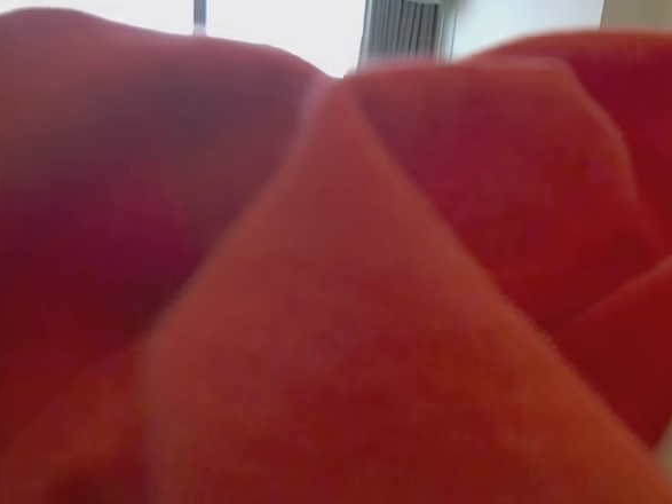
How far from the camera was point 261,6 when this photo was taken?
3.47 metres

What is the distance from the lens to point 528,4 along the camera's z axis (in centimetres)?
241.2

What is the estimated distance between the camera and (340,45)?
140.97 inches

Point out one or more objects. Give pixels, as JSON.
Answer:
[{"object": "cloth", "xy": [330, 347]}]

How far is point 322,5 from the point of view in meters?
3.52

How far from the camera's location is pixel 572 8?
6.830 ft
